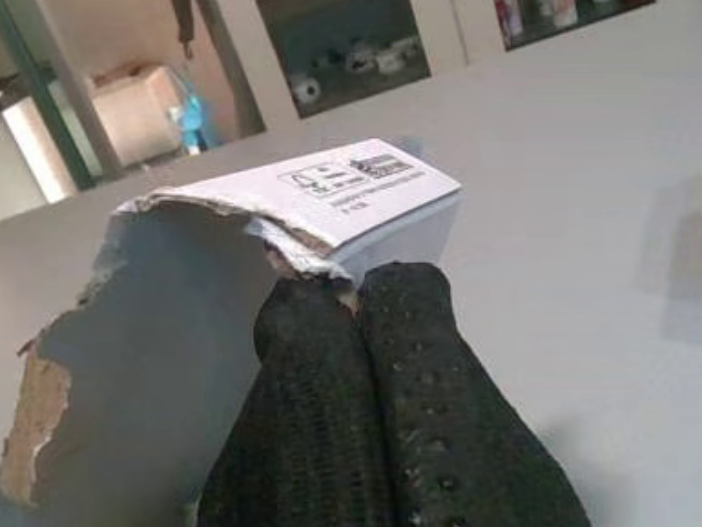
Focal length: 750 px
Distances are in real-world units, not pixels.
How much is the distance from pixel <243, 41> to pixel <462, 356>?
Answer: approx. 1186 millimetres
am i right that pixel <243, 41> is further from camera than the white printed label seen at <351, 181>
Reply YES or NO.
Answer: YES
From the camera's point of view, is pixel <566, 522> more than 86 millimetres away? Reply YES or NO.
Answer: NO
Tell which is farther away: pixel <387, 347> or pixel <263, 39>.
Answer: pixel <263, 39>
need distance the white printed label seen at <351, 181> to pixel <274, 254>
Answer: approx. 34 millimetres
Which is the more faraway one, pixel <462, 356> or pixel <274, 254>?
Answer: pixel <274, 254>
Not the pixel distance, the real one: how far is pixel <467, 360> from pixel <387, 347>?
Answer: approx. 8 millimetres
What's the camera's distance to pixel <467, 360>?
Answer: approx. 78 millimetres
